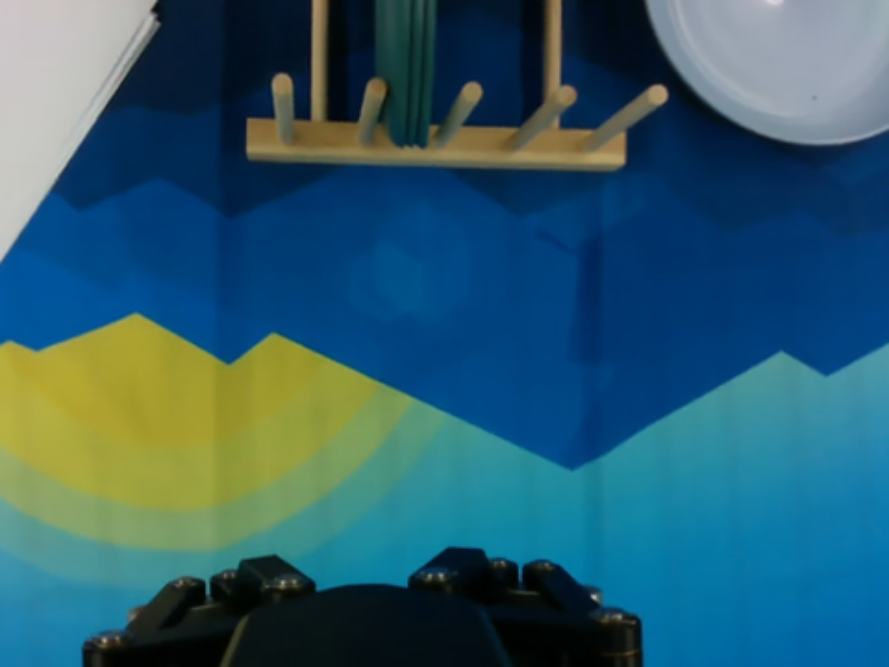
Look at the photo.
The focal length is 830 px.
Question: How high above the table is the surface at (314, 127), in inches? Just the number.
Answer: 0.7

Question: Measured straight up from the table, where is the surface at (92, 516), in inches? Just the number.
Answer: 0.0

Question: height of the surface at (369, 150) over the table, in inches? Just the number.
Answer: 0.7

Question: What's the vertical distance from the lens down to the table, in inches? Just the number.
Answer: 18.5

